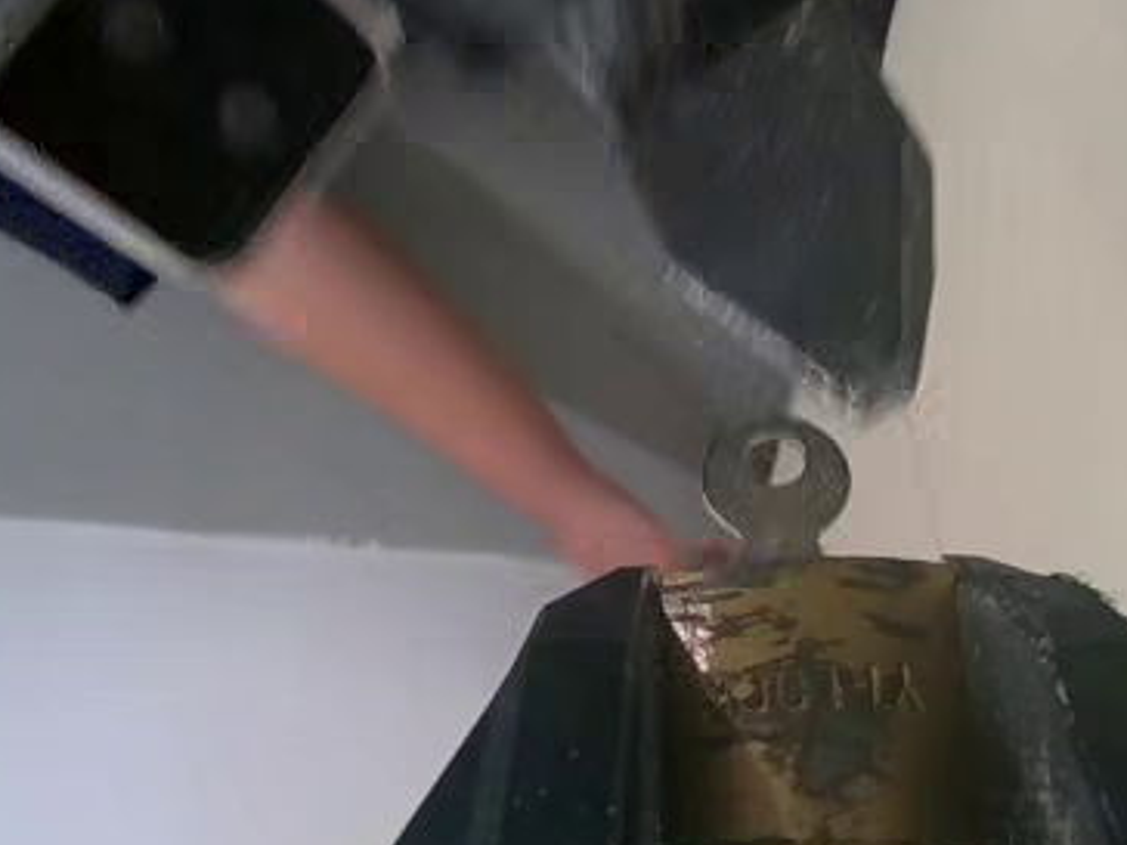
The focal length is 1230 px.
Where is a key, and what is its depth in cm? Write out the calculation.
Pixel: (775, 490)
Endpoints: (704, 489), (849, 489)
Apparent span = 849 - 704 = 145 px
Physical span ≈ 1.4 cm
Depth = focal length · physical span / apparent span = 1230 · 1.4 / 145 = 11.9 cm
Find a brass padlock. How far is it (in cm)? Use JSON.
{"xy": [812, 716], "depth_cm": 9.1}
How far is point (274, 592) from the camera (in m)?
0.877
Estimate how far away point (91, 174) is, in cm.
15.4
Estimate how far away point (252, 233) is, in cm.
17.2
